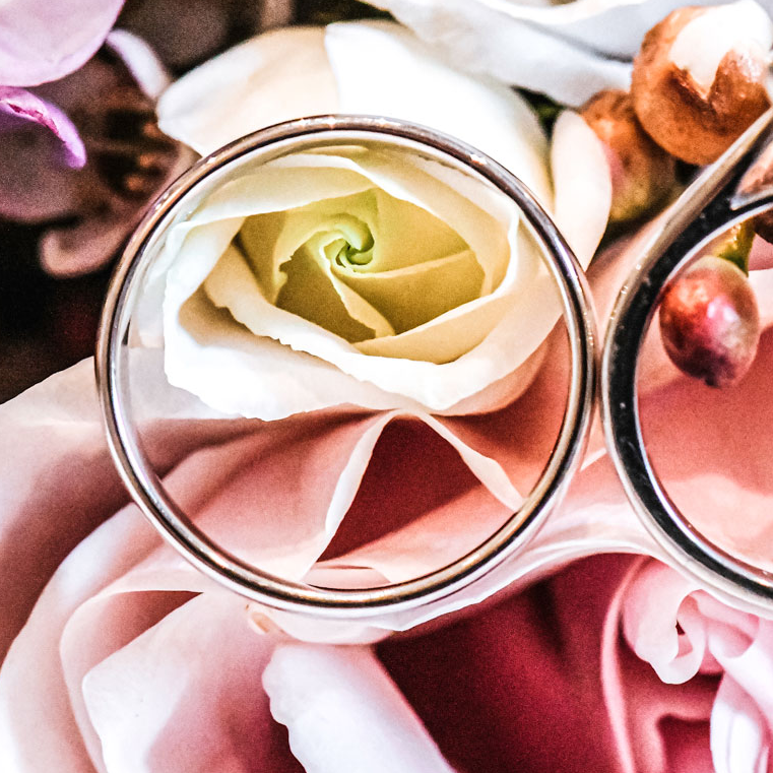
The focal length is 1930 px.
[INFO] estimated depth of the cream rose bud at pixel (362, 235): 9 cm
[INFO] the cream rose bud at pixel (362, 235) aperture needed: 2 cm
